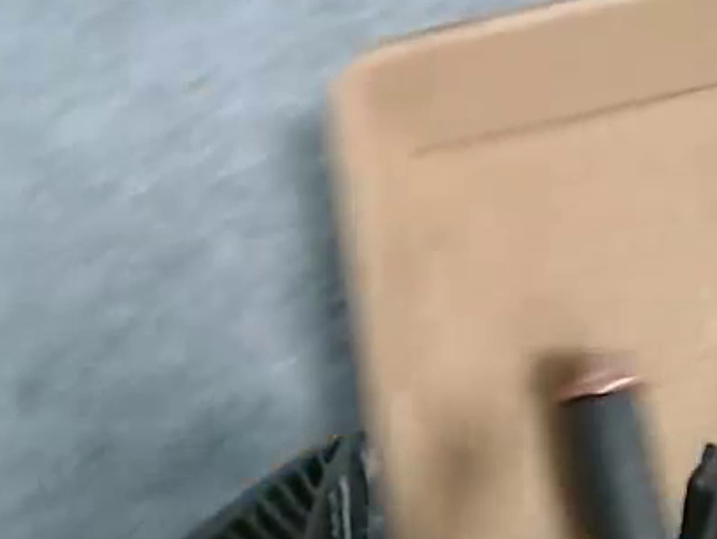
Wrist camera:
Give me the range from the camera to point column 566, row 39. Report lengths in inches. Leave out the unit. 7.3
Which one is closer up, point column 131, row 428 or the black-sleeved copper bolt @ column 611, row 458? black-sleeved copper bolt @ column 611, row 458
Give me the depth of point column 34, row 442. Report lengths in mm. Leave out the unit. 222
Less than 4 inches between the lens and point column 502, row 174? no
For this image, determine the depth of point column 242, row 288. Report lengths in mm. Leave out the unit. 223
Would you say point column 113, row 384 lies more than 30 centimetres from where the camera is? no
